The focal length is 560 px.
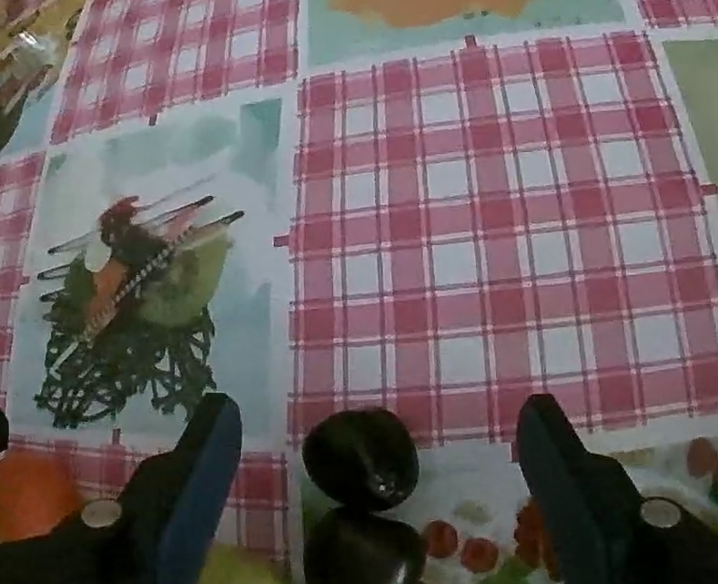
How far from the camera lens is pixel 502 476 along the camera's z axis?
0.133 metres

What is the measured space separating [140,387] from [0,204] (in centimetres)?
13.0

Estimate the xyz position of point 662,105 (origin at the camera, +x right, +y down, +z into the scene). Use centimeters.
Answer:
(9.4, -5.7, 14.8)

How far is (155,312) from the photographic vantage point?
17.7cm

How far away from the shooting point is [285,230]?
0.562ft

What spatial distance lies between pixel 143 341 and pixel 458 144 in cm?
11.9

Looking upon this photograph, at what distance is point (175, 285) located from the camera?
0.177 metres

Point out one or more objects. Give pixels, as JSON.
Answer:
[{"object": "clear fruit box", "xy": [0, 0]}]

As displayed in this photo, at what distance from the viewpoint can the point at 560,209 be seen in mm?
149

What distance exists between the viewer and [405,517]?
0.137 metres

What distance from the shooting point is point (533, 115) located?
0.523ft

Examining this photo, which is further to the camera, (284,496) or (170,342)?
(170,342)

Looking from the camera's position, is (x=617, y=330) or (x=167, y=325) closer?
(x=617, y=330)

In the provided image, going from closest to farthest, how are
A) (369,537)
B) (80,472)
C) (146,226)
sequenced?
(369,537) < (80,472) < (146,226)

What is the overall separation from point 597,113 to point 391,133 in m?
0.065

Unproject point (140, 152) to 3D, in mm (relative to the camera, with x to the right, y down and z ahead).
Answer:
(-85, -53, 201)

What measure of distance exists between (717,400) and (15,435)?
9.23 inches

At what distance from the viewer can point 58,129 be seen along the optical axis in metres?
0.222
